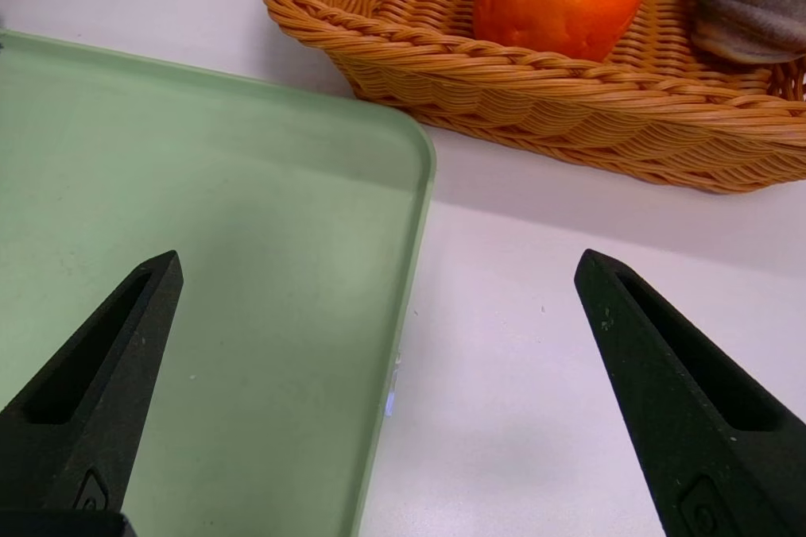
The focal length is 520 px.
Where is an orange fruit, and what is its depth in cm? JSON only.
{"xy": [577, 28], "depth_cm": 22.5}
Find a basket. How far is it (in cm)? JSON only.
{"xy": [665, 116], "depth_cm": 19.2}
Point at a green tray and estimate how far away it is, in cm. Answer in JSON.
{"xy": [142, 157], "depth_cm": 27.9}
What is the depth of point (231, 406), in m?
0.24
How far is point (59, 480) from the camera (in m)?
0.07
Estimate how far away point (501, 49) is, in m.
0.20
